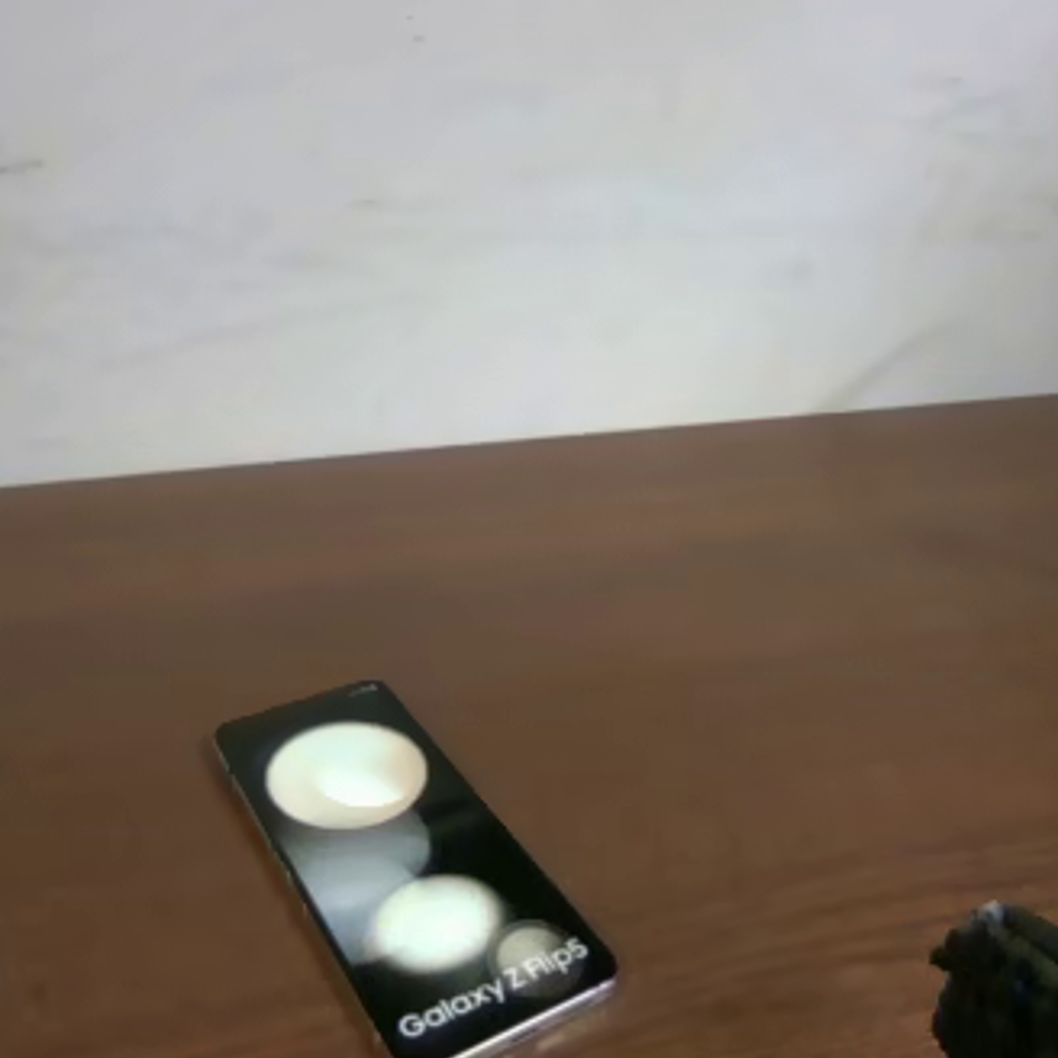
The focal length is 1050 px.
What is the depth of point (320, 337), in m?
0.589
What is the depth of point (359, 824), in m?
0.348
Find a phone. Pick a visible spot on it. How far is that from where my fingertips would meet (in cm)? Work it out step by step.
Where the fingertips would meet: pixel (472, 953), depth ≈ 9.5 cm
Phone: pixel (475, 962), depth ≈ 30.0 cm
Ahead = object depth - fingertip depth = 30.0 - 9.5 = 20.5 cm
Right of the fingertips ≈ -0.1 cm
Down from the fingertips ≈ 7.5 cm
Distance = sqrt(ahead^2 + right^2 + down^2) = sqrt(20.5^2 + (-0.1)^2 + 7.5^2) = 21.8 cm
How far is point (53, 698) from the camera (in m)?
0.413
